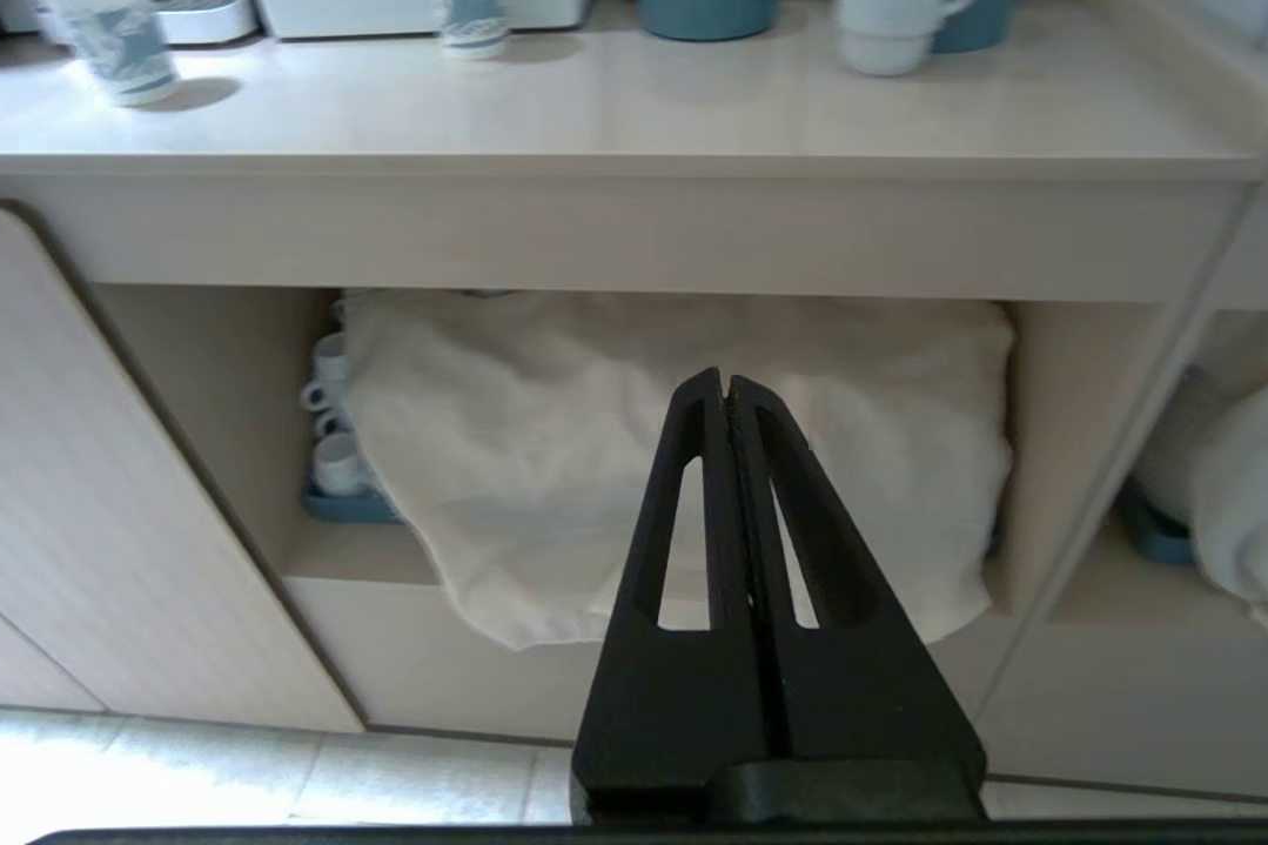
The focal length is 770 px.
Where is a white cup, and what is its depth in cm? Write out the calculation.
Location: (342, 476)
Edges: (326, 437), (349, 497)
Size in the image = √((349 - 326)² + (497 - 437)²) = 64 px
Actual size ≈ 7.4 cm
Depth = focal length × actual size / size in the image = 770 × 7.4 / 64 = 89.0 cm
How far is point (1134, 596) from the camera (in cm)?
79.9
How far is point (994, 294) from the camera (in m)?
0.524
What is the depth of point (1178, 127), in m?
0.476
